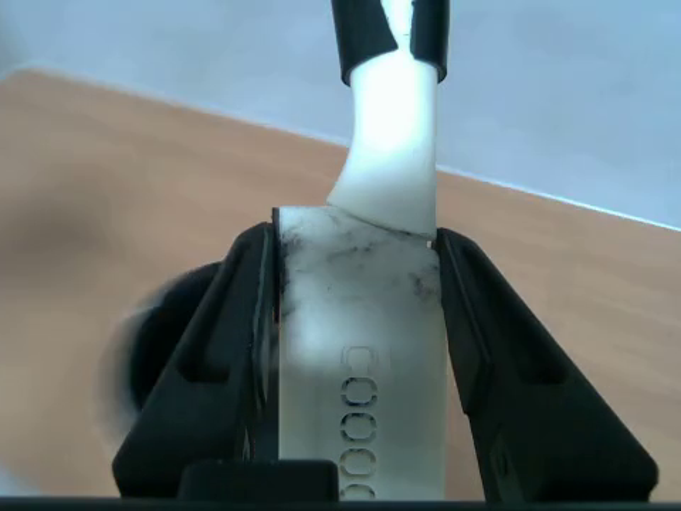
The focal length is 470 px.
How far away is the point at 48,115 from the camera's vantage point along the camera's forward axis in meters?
0.883

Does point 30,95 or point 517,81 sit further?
point 30,95

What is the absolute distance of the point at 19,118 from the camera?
875mm

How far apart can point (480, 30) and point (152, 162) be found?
54.1 cm

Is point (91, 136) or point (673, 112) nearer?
point (673, 112)

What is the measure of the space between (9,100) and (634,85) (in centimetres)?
110.0

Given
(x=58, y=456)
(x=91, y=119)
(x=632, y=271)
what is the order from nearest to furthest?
(x=58, y=456), (x=632, y=271), (x=91, y=119)

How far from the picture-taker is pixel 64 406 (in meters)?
0.464

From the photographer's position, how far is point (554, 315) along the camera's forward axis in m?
0.557

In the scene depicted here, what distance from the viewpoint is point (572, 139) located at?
583 mm

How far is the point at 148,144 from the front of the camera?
810 mm

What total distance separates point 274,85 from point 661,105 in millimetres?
508

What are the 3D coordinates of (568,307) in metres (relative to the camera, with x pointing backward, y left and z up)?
(-0.568, -0.274, -0.063)

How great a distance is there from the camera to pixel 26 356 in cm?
50.4

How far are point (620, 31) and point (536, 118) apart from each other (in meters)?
0.124

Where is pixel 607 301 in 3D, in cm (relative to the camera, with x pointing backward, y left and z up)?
(-57.5, -32.6, -5.6)

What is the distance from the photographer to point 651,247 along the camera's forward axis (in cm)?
63.0

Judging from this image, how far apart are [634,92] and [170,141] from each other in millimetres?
697

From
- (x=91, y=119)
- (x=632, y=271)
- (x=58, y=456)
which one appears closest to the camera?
(x=58, y=456)

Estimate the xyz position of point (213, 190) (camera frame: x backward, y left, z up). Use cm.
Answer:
(-71.7, 19.9, 10.1)

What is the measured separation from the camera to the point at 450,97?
0.608 meters

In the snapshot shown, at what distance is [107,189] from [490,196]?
1.918 ft

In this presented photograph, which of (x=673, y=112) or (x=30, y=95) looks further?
(x=30, y=95)
